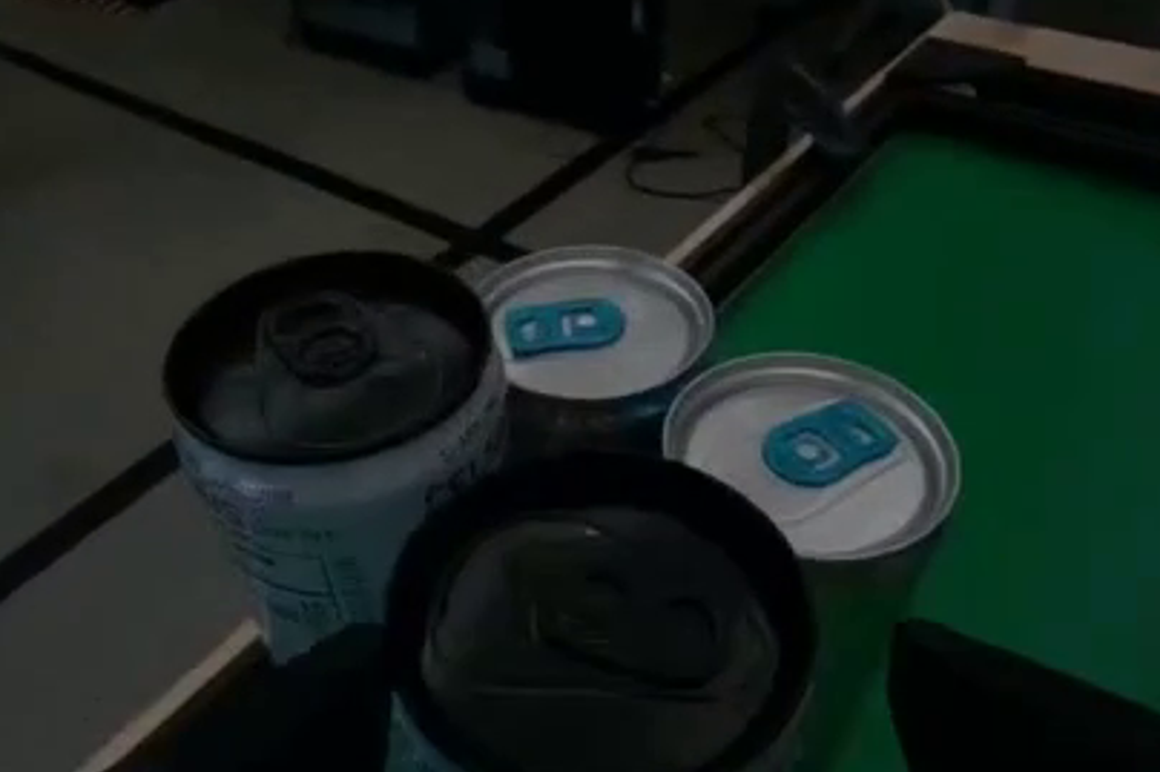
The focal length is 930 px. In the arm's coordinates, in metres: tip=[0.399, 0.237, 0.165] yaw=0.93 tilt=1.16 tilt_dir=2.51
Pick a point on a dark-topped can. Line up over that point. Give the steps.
Dark-topped can: at (592, 670)
Spot straight below the gripper: (630, 695)
Error right in the picture ≈ -0.004 m
Error up in the picture ≈ 0.003 m
Picture right, in the arm's axes = (cos(yaw), sin(yaw)) = (cos(0.93), sin(0.93)) = (0.598, 0.802)
Picture up, in the arm's axes = (-sin(yaw), cos(yaw)) = (-0.802, 0.598)
Move = error right × picture right + error up × picture up = -0.004 × (0.598, 0.802) + 0.003 × (-0.802, 0.598) = (-0.005, -0.001) m
Target = tip + move = (0.399, 0.237) + (-0.005, -0.001) = (0.394, 0.236) m
Length of the move = √((-0.005)² + (-0.001)²) = 0.005 m
Lined up already (within 0.02 m)? 0.005 < 0.02, so yes
